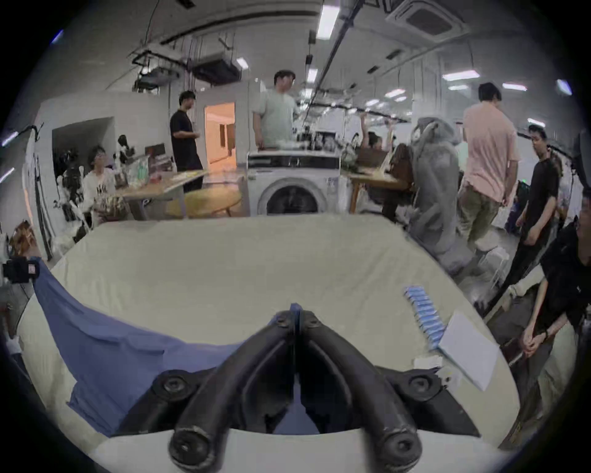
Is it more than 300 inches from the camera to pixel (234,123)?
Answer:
No.
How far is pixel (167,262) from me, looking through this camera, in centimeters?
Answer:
50.6 centimeters.
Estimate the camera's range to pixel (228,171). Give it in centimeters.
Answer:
511.2 centimeters.
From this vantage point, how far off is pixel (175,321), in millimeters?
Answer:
322 millimeters.
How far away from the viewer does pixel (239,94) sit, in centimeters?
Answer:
421.6 centimeters.
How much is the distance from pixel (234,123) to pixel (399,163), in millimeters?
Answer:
5778 millimeters.
